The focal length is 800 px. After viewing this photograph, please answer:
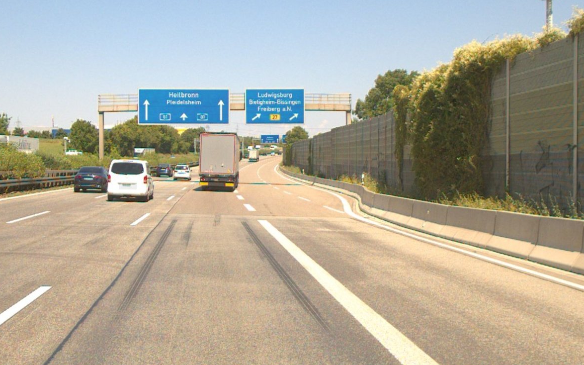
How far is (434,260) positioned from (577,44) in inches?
267

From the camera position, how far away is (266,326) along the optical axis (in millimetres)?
8126

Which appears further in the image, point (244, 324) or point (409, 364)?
point (244, 324)

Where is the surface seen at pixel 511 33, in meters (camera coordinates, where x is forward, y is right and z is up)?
(23.46, 6.27, 4.06)

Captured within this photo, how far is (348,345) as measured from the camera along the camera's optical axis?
7.36 m

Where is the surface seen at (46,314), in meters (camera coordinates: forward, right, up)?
(8.41, -2.61, -1.34)

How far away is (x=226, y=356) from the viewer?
6829 mm

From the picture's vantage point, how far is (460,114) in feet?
84.8

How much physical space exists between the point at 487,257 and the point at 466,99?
1086cm

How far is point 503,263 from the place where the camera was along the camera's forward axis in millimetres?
14602

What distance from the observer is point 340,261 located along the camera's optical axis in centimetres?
1438

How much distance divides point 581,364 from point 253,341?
110 inches

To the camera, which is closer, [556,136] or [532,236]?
[532,236]

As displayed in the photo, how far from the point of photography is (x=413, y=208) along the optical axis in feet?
82.7

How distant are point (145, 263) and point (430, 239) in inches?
340

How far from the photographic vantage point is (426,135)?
27335 millimetres

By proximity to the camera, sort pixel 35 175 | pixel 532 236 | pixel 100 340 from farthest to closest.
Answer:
pixel 35 175 → pixel 532 236 → pixel 100 340

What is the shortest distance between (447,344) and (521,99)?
50.8 feet

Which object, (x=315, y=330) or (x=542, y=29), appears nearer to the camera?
(x=315, y=330)

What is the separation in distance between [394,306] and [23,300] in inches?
172

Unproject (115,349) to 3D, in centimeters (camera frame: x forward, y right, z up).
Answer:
(687, -153, -138)

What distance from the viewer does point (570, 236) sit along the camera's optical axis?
14.6 metres

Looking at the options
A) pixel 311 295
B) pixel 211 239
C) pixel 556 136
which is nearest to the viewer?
pixel 311 295
